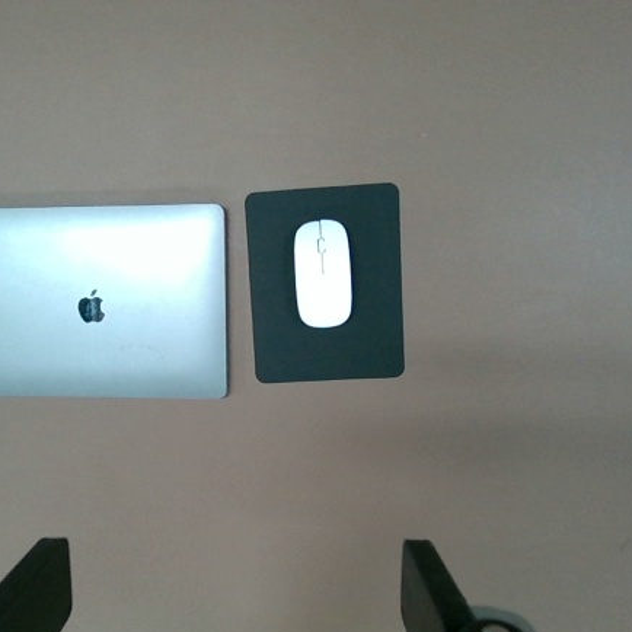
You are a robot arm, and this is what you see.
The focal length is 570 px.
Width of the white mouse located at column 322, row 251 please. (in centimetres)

5.7 cm

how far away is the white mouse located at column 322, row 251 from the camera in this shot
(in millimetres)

593 mm

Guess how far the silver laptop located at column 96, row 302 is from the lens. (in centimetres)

62.8 cm

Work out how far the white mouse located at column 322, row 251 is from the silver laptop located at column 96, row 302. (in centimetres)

25.5 cm

